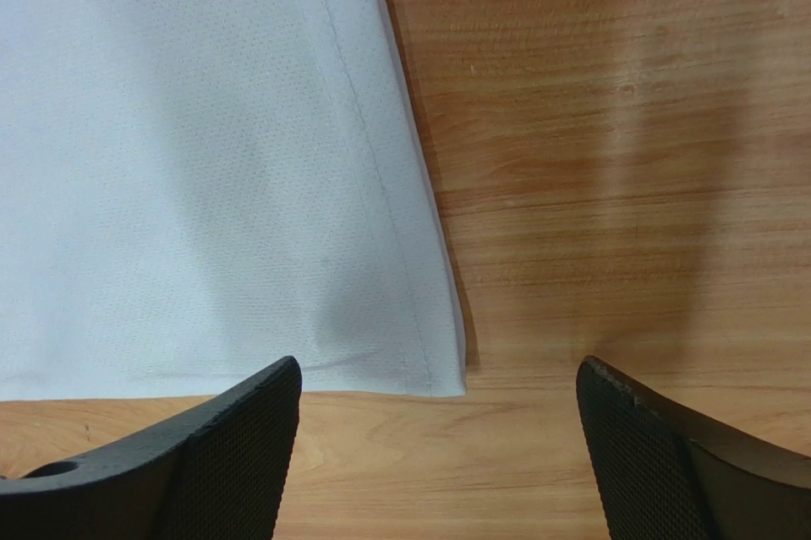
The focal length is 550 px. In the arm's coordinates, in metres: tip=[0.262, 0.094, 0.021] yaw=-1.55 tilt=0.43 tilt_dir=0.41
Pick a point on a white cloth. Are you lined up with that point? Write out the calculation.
White cloth: pixel (174, 220)
Spot straight below the gripper: (447, 346)
Offset right in the image: about -0.077 m
Offset up in the image: about 0.036 m
Image right, in the arm's axes = (cos(yaw), sin(yaw)) = (cos(-1.55), sin(-1.55)) = (0.021, -1.000)
Image up, in the arm's axes = (-sin(yaw), cos(yaw)) = (1.000, 0.021)
Move = offset right * image right + offset up * image up = -0.077 * (0.021, -1.000) + 0.036 * (1.000, 0.021) = (0.034, 0.078) m
Target = tip + move = (0.262, 0.094) + (0.034, 0.078) = (0.296, 0.172) m
Length of the move = sqrt(0.034^2 + 0.078^2) = 0.085 m
Lined up (within 0.02 m)? 0.085 >= 0.02, so no
